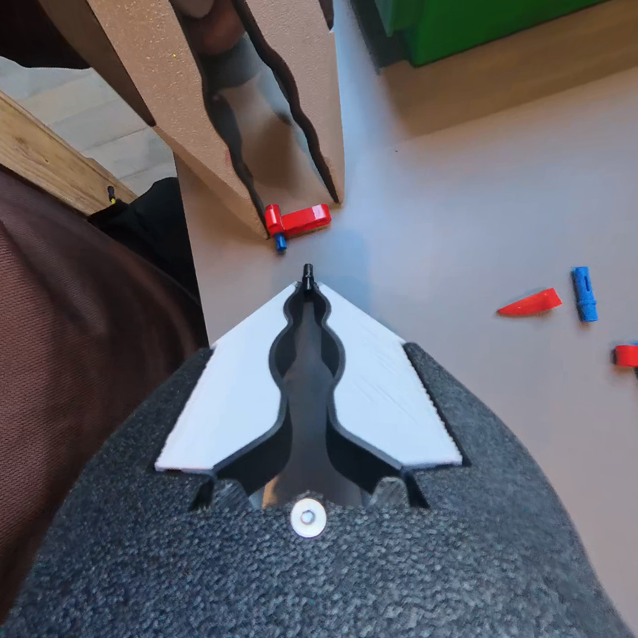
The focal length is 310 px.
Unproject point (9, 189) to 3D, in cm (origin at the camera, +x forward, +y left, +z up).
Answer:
(18.1, 18.5, 7.7)

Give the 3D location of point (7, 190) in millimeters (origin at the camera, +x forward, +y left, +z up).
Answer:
(179, 185, 76)

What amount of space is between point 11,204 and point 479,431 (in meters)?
0.250

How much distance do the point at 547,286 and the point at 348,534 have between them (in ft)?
0.466

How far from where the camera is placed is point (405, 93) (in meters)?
0.169

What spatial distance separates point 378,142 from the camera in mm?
165

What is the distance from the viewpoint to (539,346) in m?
0.137

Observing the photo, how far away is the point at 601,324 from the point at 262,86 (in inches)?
8.32

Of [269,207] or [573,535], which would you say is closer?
[573,535]

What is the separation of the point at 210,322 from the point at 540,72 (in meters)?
0.210

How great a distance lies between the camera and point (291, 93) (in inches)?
5.11

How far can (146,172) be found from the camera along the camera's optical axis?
1.013m

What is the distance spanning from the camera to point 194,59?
0.113m

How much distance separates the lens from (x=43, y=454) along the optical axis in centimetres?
13.4

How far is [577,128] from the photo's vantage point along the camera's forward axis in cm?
15.3

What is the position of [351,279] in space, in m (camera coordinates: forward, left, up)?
(0.154, -0.016, 0.020)

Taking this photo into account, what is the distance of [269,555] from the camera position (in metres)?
0.047

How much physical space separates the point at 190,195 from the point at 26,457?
14.5 centimetres

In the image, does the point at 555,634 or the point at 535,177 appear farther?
the point at 535,177

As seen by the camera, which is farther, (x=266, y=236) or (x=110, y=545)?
(x=266, y=236)
